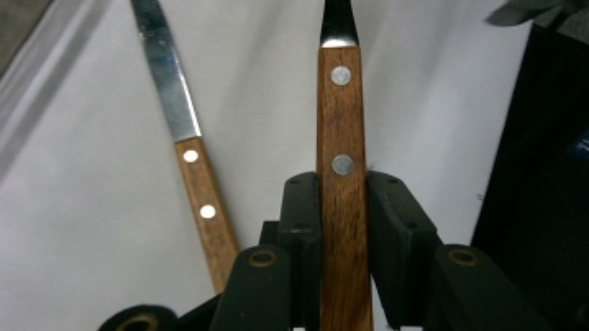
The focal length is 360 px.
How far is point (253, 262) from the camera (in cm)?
6.3
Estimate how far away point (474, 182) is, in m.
0.183
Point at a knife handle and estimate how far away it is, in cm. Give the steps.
Position in the image: (215, 230)
Opposite edges: (194, 218), (226, 209)
Size in pixels = sqrt((226 - 194)**2 + (218 - 209)**2) = 33 px
Physical size ~ 1.4 cm
Distance = focal length * physical size / size in pixels = 360 * 1.4 / 33 = 15.3 cm
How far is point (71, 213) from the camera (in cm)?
16.4
